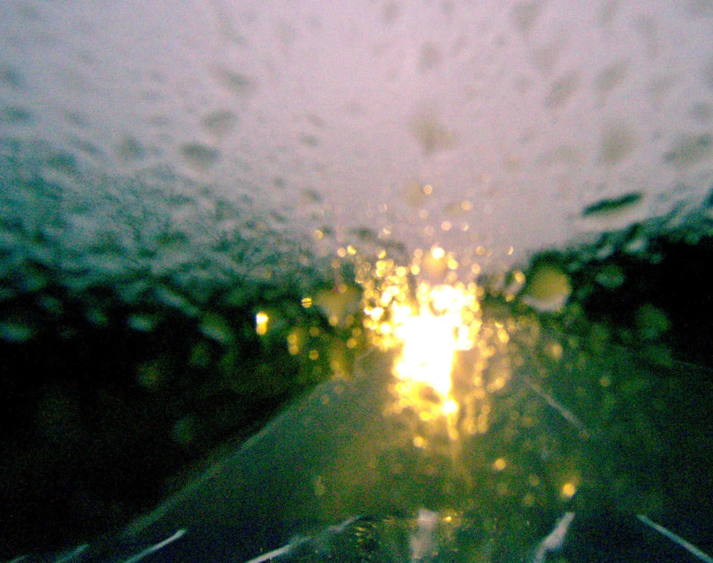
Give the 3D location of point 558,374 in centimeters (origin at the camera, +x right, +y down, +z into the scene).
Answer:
(441, 203, 832)

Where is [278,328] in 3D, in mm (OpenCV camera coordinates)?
(-3409, 2242, 20045)

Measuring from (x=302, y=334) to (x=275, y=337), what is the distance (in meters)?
1.99

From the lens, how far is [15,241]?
4247 cm

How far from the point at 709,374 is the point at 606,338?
7.63m

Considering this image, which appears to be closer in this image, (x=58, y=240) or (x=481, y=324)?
(x=481, y=324)

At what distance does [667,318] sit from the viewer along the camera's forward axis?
49.9ft

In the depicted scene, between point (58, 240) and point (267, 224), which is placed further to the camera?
point (267, 224)

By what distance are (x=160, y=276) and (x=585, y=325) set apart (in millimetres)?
21299

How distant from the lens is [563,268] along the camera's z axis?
105 ft

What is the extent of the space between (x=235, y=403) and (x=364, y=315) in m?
27.8

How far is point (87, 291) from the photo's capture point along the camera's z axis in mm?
17771

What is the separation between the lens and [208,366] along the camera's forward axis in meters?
13.1

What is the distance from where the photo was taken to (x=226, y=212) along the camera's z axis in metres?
67.1

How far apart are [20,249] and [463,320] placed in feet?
129

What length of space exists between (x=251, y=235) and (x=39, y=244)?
2510 cm

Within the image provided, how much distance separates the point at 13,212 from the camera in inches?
1635

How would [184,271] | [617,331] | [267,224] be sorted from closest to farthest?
1. [617,331]
2. [184,271]
3. [267,224]

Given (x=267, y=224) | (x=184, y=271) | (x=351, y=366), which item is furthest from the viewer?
(x=267, y=224)

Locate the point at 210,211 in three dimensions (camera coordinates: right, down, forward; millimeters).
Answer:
(-19904, -9679, 64203)

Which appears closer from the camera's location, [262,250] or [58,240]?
[58,240]

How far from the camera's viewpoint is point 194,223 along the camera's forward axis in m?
65.4

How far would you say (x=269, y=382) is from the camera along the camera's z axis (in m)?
9.76
